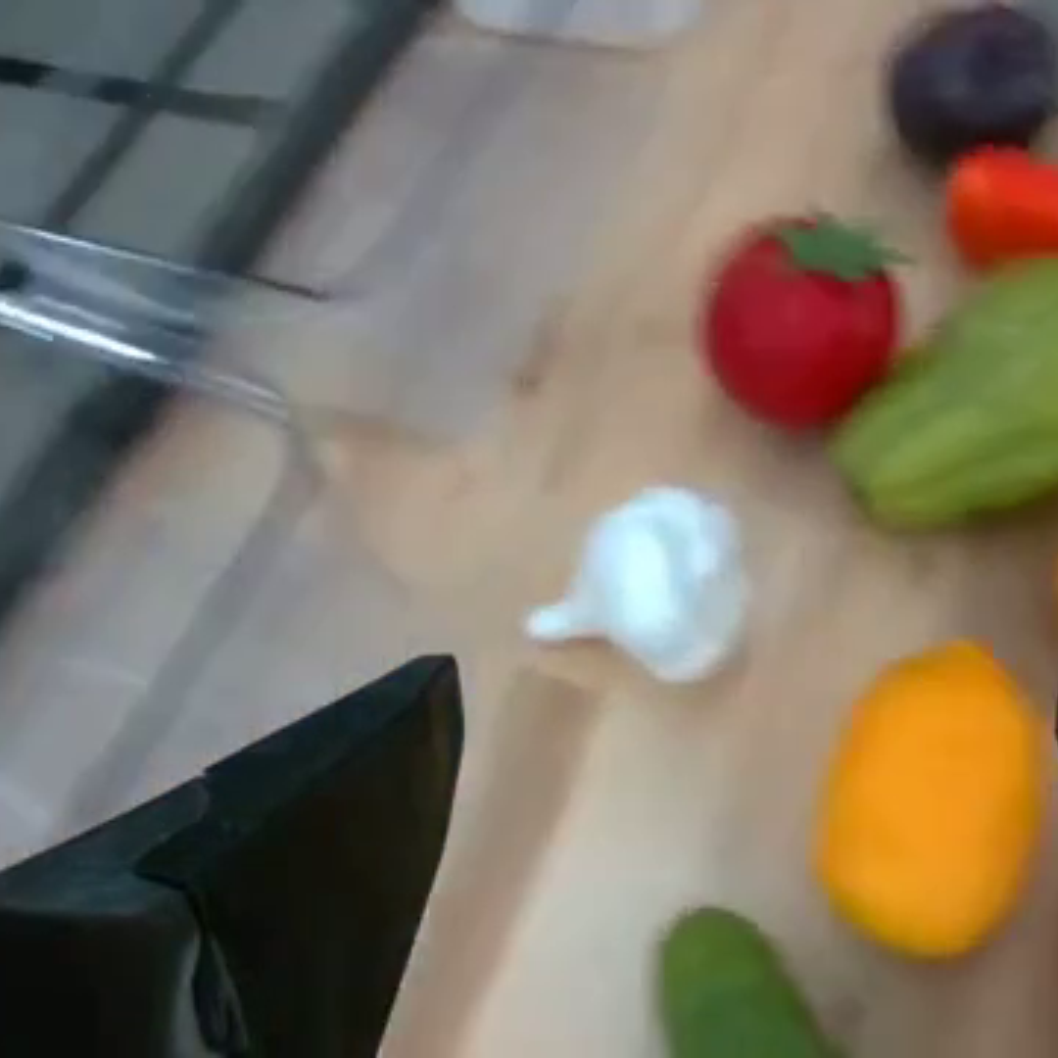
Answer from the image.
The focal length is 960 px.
Question: A tray lid slides in from the camera's right side. Which is hidden last: the orange-yellow fruit at pixel (x=930, y=800) or the white garlic?
Answer: the white garlic

Question: Numbering the items starting from the image's right edge, which gets number 1, the orange-yellow fruit at pixel (x=930, y=800) or the white garlic?
Answer: the orange-yellow fruit

Question: Picture a shutter sliding up over the image from the bottom. Which gets covered first: the white garlic or the orange-yellow fruit at pixel (x=930, y=800)?
Answer: the orange-yellow fruit

